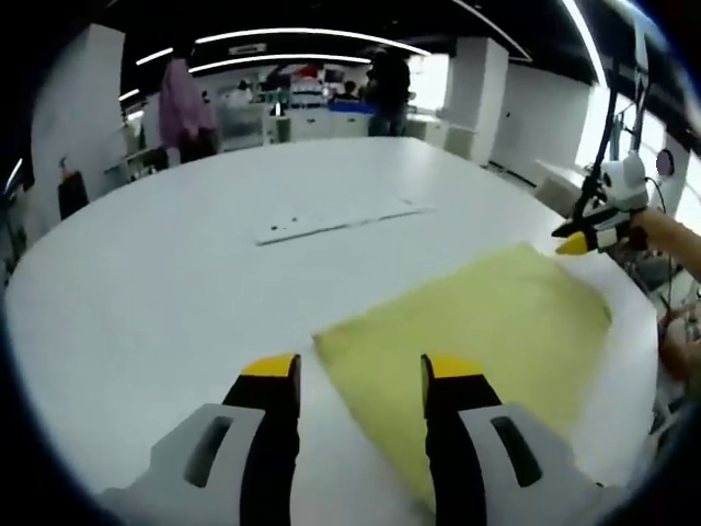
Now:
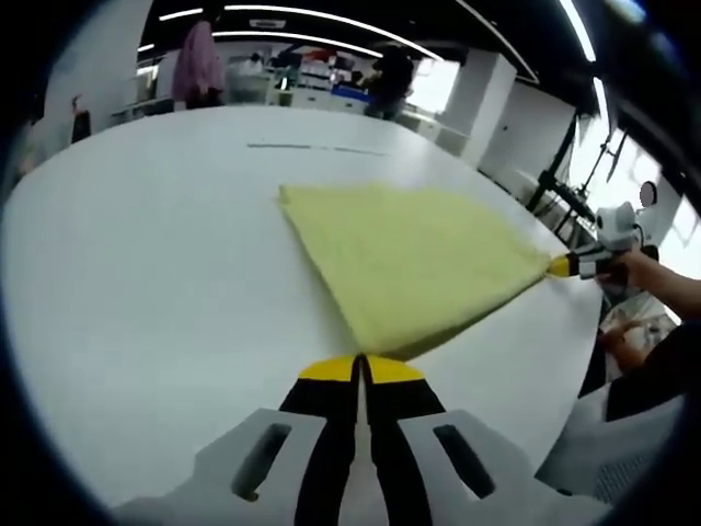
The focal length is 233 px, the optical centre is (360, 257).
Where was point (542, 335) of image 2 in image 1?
out of view
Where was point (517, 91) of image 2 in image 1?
[512, 73]
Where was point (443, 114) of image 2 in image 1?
[443, 110]
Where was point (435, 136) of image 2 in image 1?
[443, 137]
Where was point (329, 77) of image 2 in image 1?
[321, 92]
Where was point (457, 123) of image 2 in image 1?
[460, 118]
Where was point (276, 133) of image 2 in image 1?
[288, 201]
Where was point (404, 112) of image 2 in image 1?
[408, 117]
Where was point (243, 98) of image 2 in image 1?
[239, 132]
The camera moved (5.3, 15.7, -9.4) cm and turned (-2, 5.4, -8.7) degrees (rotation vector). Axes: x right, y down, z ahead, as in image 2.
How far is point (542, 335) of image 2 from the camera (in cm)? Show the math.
Match in image 1: out of view, so can't triangulate
Depth by eye ~ 18.5 cm
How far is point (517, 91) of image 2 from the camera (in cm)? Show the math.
Match in image 1: (512, 73)
Lens distortion: too large to triangulate
Depth by eye ~ 298.4 cm
